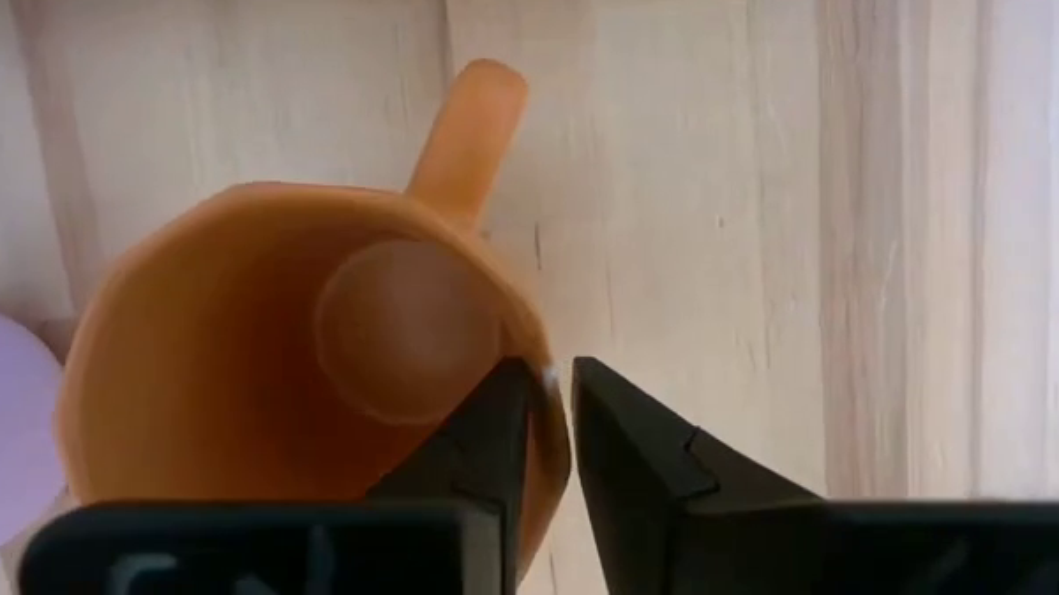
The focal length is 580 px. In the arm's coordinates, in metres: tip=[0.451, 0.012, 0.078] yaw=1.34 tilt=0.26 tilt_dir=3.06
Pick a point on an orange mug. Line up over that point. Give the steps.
Orange mug: at (300, 323)
Going straight down, the gripper lands at: (543, 312)
Error right in the image ≈ -0.070 m
Error up in the image ≈ 0.001 m
Image right, in the arm's axes = (cos(yaw), sin(yaw)) = (cos(1.34), sin(1.34)) = (0.229, 0.973)
Image up, in the arm's axes = (-sin(yaw), cos(yaw)) = (-0.973, 0.229)
Move = error right * image right + error up * image up = -0.070 * (0.229, 0.973) + 0.001 * (-0.973, 0.229) = (-0.017, -0.068) m
Goal = tip + move = (0.451, 0.012) + (-0.017, -0.068) = (0.434, -0.056) m
Length of the move = sqrt((-0.017)^2 + (-0.068)^2) = 0.070 m
Lined up before moving (within 0.02 m)? 0.070 >= 0.02, so no
